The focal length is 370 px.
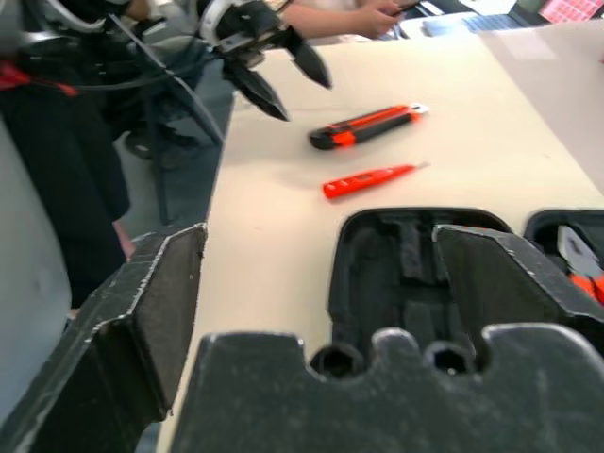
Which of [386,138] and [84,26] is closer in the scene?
[84,26]

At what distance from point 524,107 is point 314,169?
0.933ft

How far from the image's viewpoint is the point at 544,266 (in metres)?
0.07

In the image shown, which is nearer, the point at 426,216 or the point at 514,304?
the point at 514,304

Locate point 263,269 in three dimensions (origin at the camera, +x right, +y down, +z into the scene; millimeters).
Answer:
(-32, 39, 330)

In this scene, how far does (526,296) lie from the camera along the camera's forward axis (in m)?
0.07

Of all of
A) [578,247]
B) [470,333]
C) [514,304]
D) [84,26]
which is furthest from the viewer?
[84,26]

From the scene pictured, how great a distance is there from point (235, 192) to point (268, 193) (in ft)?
0.12

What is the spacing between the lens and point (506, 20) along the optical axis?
41.44 inches

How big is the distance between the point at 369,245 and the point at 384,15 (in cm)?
66.5

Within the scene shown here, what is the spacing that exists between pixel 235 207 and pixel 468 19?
102.7cm

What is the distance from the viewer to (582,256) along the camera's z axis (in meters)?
0.28

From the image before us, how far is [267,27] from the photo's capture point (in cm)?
36.5

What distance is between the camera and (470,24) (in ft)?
3.37

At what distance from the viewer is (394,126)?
17.74 inches

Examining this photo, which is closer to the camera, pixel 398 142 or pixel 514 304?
pixel 514 304

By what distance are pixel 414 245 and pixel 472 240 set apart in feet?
0.74

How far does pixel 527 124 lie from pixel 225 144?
36.4 cm

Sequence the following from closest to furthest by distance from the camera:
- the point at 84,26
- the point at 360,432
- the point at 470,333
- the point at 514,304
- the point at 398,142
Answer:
the point at 360,432
the point at 514,304
the point at 470,333
the point at 84,26
the point at 398,142

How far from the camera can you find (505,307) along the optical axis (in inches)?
2.81

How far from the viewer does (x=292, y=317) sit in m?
0.30

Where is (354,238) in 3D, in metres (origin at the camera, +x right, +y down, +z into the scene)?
(0.047, 0.011, 0.321)

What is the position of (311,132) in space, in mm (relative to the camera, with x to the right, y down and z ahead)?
(14, -109, 438)
